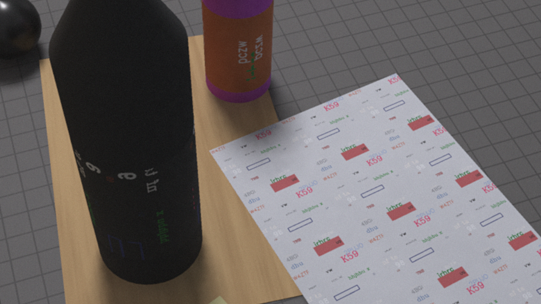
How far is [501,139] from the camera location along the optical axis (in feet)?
2.604

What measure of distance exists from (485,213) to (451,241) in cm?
4.4

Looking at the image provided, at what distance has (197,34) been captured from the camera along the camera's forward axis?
871 millimetres

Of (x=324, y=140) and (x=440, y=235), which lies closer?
(x=440, y=235)

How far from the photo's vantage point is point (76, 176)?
2.472ft

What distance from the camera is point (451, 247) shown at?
71.7cm

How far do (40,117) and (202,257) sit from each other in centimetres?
22.2

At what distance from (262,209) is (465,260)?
179 mm

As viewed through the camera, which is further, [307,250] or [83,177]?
[307,250]

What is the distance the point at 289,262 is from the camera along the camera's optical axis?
70.3 cm

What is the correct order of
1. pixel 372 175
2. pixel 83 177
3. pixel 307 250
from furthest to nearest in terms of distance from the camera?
pixel 372 175, pixel 307 250, pixel 83 177

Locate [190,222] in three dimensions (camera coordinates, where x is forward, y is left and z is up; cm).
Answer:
(65.4, 6.2, -5.5)

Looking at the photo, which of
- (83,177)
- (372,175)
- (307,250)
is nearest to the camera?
(83,177)

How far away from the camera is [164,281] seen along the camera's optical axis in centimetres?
68.9

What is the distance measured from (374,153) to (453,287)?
5.92 inches

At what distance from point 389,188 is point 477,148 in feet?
0.327

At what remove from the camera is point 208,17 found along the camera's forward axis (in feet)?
2.427

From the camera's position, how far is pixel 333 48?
2.832ft

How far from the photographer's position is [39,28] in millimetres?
823

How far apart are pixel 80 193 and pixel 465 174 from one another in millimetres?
348

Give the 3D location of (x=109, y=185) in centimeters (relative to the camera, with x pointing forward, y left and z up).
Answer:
(58.0, 11.2, -2.3)

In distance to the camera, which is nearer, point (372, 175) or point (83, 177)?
point (83, 177)

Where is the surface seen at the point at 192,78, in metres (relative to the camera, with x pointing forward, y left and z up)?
(0.830, 0.078, 0.073)
